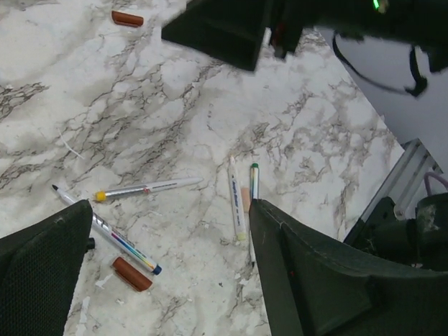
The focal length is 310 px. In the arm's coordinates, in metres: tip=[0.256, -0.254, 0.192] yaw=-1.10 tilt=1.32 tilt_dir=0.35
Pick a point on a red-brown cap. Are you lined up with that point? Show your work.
Red-brown cap: pixel (131, 274)
Going straight down, the gripper lands at: (93, 255)
Gap right in the picture ≈ 0.036 m
Gap up in the picture ≈ -0.017 m
Picture right, in the arm's axes = (cos(yaw), sin(yaw)) = (cos(-1.10), sin(-1.10)) = (0.454, -0.891)
Picture up, in the arm's axes = (-sin(yaw), cos(yaw)) = (0.891, 0.454)
Move = gap right · picture right + gap up · picture up = 0.036 · (0.454, -0.891) + (-0.017) · (0.891, 0.454) = (0.001, -0.040) m
Target = tip + move = (0.256, -0.254) + (0.001, -0.040) = (0.257, -0.294) m
Distance to move = √(0.001² + (-0.040)²) = 0.040 m
Lined up (within 0.02 m)? 0.040 ≥ 0.02, so no
